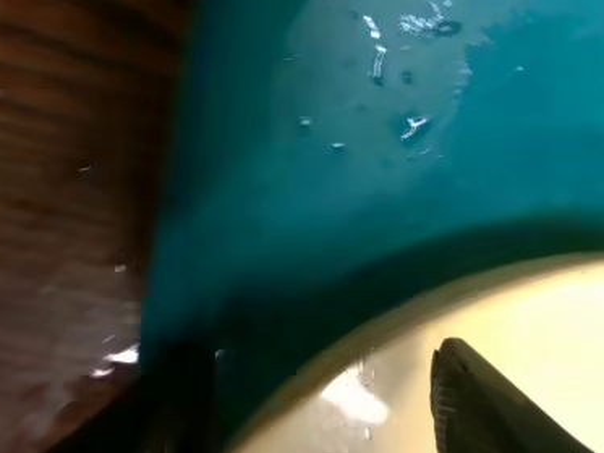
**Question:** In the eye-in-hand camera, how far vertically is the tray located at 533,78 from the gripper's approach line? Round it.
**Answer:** up: 5 cm

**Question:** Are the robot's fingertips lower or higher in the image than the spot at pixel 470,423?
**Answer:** higher

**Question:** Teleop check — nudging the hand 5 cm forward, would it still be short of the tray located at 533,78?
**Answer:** no

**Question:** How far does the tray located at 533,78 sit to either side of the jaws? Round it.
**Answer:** right: 4 cm

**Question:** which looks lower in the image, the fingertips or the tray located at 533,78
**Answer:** the fingertips

